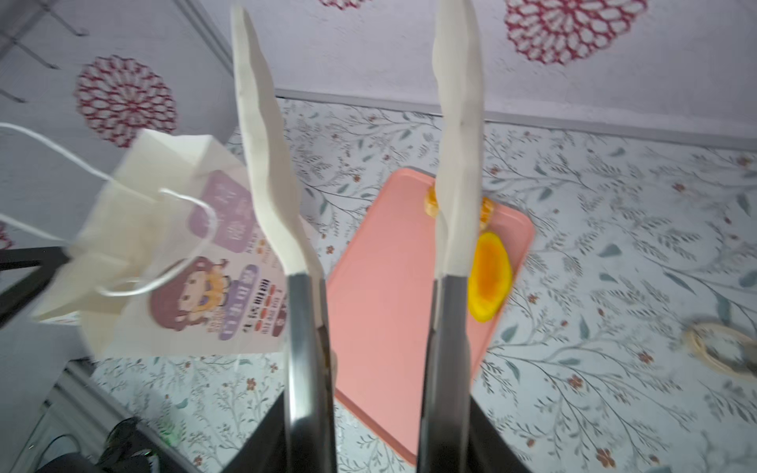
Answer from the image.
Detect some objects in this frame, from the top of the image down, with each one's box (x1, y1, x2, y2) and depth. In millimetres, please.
1. pink tray: [327, 169, 535, 465]; 450 mm
2. yellow oval object: [468, 232, 513, 322]; 379 mm

